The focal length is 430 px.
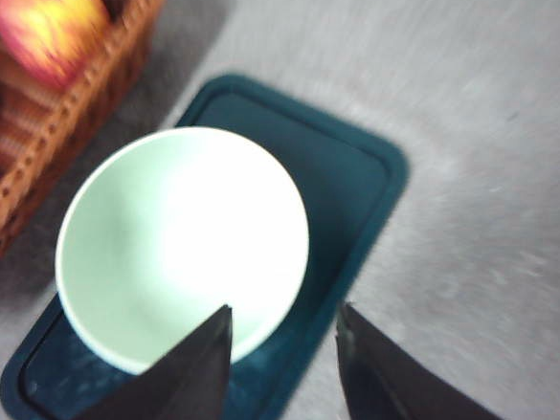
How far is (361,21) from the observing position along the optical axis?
32.9 centimetres

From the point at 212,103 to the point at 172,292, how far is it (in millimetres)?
138

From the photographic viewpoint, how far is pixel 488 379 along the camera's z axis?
0.812ft

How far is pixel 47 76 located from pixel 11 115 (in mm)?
63

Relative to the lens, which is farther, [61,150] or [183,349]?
[61,150]

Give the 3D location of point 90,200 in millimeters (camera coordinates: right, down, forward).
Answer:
(-106, -5, 244)

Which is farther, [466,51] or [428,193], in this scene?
[466,51]

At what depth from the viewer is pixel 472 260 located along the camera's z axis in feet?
0.882

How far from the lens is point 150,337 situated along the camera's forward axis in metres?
0.244

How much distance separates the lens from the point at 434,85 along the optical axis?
308 millimetres

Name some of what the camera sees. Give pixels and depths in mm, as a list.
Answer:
- bowl [180, 245]: 281 mm

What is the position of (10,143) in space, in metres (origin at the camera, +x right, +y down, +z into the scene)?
(-0.195, -0.048, 0.316)

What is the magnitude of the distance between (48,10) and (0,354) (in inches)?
8.54

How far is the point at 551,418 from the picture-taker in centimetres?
23.8

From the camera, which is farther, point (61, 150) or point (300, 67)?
point (300, 67)

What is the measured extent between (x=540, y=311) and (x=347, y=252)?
0.117m

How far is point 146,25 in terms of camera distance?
0.282m

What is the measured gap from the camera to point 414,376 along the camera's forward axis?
8.4 centimetres
